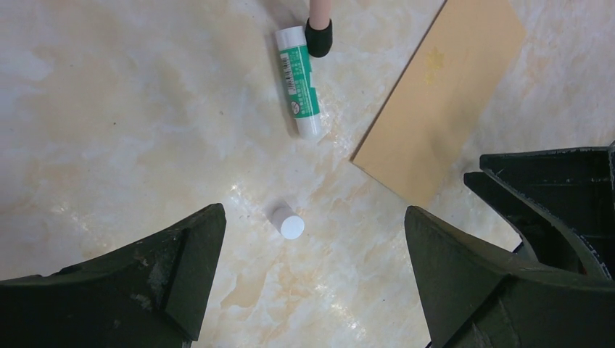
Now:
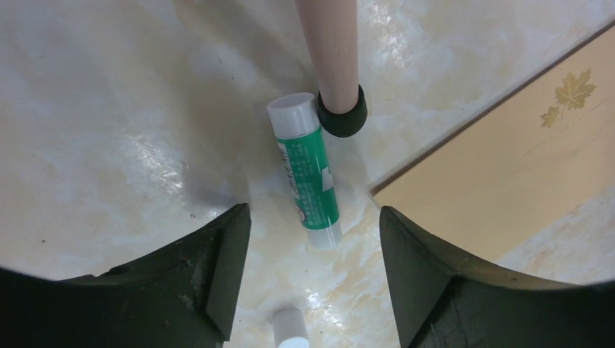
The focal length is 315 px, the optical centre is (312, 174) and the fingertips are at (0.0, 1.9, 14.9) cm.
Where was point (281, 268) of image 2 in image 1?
[279, 167]
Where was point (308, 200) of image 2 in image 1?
[301, 92]
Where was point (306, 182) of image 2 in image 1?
[301, 78]
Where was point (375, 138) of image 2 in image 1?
[336, 68]
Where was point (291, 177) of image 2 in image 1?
[290, 78]
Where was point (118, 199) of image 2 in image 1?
[172, 92]
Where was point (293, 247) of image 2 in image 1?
[287, 148]
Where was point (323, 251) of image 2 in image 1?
[308, 153]
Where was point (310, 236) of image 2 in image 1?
[301, 127]
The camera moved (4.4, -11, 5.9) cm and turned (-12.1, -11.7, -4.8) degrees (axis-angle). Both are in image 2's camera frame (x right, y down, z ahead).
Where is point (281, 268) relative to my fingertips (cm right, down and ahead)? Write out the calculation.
Match in image 1: (279, 167)
Lens distortion: small
With the camera's turn undone = (279, 167) rotated by (12.1, 11.7, 4.8) degrees = (347, 99)
Disparity in y = 99 - 268 = -169 px
Pixels from centre = 99 - 174 = -75 px
Depth = (focal length * move down - pixels from centre * move ahead) / disparity = (315 * (-11) - (-75) * 5.9) / (-169) = (-3465 - (-442.5)) / (-169) = -3022.5 / (-169) = 17.9 cm
Right of the camera = (x - centre x) * depth / focal length = (281 - 312) * 17.9 / 315 = -1.8 cm
Down from the camera = (y - centre y) * depth / focal length = (268 - 174) * 17.9 / 315 = 5.3 cm
From the fingertips = (right, down, depth) - fingertips = (-1.8, 5.3, 17.9) - (0.0, 1.9, 14.9) = (-1.8, 3.4, 3.0) cm
If I closed now, would that point be between the fingertips? no
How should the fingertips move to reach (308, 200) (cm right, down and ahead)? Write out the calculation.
Match in image 1: (301, 92)
Lens distortion: small
With the camera's turn undone = (301, 92) rotated by (12.1, 11.7, 4.8) degrees = (379, 15)
Disparity in y = 15 - 200 = -185 px
Pixels from centre = 15 - 174 = -159 px
Depth = (focal length * move down - pixels from centre * move ahead) / disparity = (315 * (-11) - (-159) * 5.9) / (-185) = (-3465 - (-938.1)) / (-185) = -2526.9 / (-185) = 13.7 cm
Right of the camera = (x - centre x) * depth / focal length = (308 - 312) * 13.7 / 315 = -0.2 cm
Down from the camera = (y - centre y) * depth / focal length = (200 - 174) * 13.7 / 315 = 1.1 cm
From the fingertips = (right, down, depth) - fingertips = (-0.2, 1.1, 13.7) - (0.0, 1.9, 14.9) = (-0.2, -0.8, -1.2) cm
If I closed now, would that point be between the fingertips? maybe
